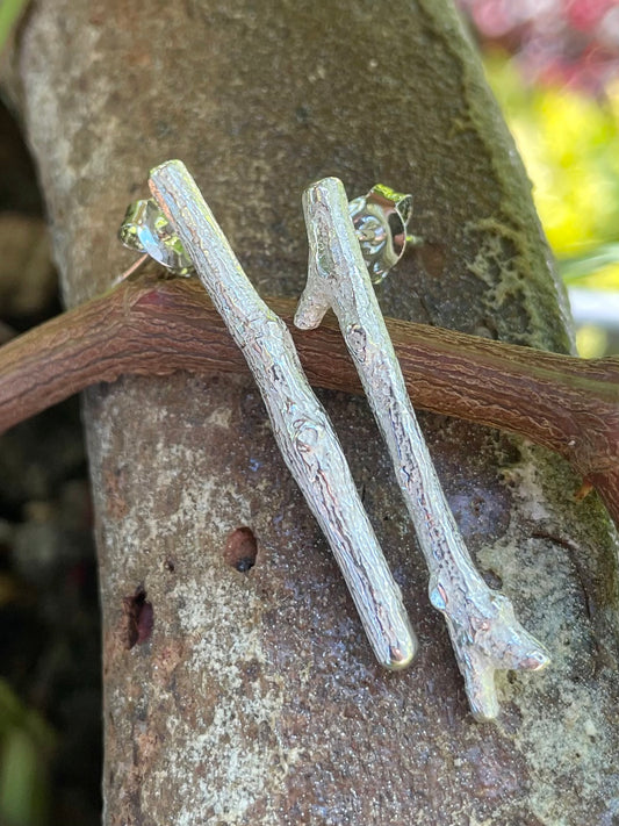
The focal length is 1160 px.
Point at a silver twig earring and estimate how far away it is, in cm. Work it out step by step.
Pixel: (411, 457)
Edge pixels: (309, 187), (495, 712)
Apparent size = sqrt((495 - 309)^2 + (712 - 187)^2) = 557 px
Real size ≈ 3.2 cm
Distance = focal length * real size / apparent size = 1160 * 3.2 / 557 = 6.7 cm
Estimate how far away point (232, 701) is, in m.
0.070
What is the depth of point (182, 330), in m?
0.074
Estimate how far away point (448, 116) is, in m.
0.086
